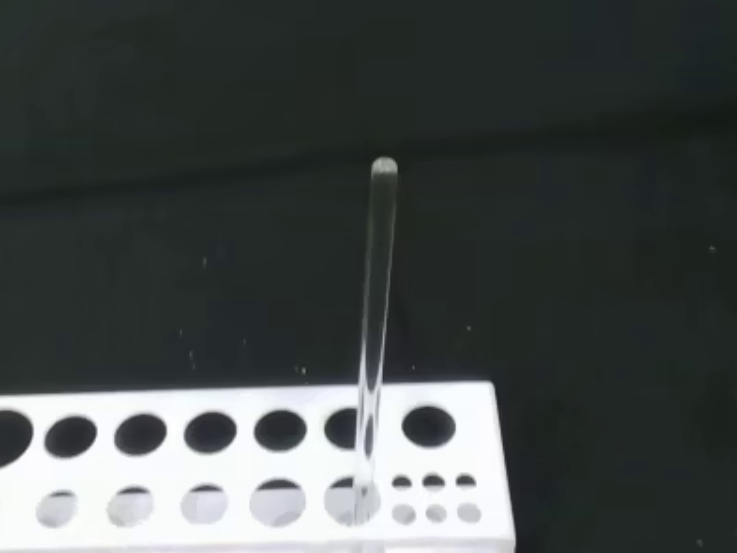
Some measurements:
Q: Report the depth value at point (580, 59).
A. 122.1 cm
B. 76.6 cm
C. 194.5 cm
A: B. 76.6 cm
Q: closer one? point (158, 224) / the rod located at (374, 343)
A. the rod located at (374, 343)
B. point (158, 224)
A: A. the rod located at (374, 343)
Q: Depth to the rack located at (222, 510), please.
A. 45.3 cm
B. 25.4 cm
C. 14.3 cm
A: A. 45.3 cm
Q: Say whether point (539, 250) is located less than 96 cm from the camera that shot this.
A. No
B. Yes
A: B. Yes
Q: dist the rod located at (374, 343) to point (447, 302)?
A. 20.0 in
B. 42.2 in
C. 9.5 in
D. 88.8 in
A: C. 9.5 in
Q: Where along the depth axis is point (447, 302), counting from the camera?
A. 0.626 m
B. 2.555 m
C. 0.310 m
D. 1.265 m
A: A. 0.626 m
